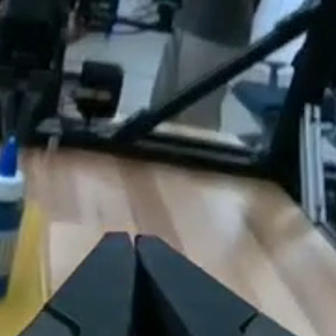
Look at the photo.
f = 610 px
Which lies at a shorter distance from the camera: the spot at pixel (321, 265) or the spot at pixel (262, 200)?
The spot at pixel (321, 265).
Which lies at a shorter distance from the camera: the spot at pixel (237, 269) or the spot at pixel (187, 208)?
The spot at pixel (237, 269).
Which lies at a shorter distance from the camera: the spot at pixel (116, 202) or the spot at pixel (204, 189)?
The spot at pixel (116, 202).
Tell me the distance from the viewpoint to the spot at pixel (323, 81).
85.6 cm.
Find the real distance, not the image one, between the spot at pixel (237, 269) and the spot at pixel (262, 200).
18.6 cm.
